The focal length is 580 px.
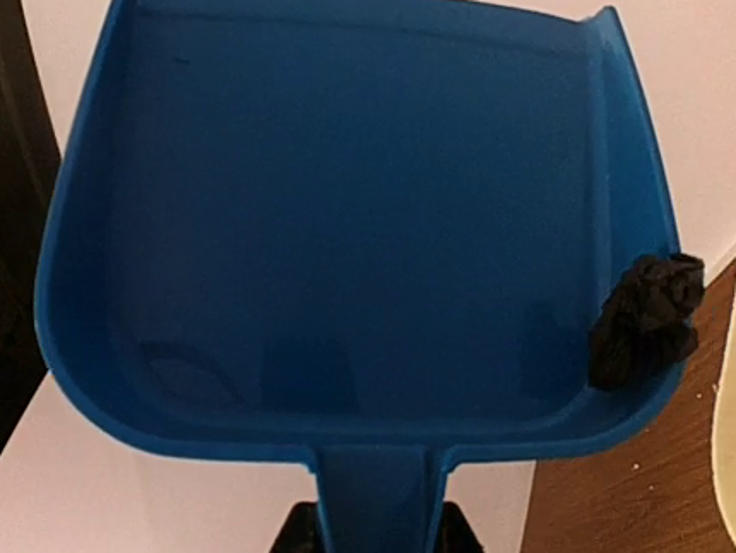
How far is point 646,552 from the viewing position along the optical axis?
0.54m

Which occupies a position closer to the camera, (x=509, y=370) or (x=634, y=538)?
(x=509, y=370)

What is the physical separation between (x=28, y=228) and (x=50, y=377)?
6.220 feet

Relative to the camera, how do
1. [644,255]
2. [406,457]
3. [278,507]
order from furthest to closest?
[278,507] > [644,255] > [406,457]

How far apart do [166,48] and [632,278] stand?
4.34 inches

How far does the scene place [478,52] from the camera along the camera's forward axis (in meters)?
0.13

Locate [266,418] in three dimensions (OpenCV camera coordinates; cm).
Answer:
(-1.9, 2.7, 10.5)

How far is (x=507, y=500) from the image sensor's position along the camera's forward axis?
1019mm

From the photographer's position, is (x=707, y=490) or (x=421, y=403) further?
(x=707, y=490)

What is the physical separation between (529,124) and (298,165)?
0.177ft

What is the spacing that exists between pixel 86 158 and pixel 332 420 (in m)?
0.07

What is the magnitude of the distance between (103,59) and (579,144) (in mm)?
108

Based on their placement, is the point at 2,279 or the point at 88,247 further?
the point at 2,279

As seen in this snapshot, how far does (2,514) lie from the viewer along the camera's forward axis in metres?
0.84

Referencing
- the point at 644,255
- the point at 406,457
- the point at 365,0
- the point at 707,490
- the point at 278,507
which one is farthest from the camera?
the point at 278,507

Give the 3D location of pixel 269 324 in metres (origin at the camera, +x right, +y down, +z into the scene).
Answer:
(-0.019, 0.009, 0.112)

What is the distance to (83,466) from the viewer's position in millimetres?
927

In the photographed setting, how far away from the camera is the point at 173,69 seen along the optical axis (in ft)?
0.39

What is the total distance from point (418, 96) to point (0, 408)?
350.5cm

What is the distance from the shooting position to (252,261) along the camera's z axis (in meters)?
0.12

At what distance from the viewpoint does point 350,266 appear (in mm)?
117

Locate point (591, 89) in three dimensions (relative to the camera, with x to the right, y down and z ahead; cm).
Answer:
(5.6, -4.5, 13.1)

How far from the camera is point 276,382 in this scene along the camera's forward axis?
0.360ft
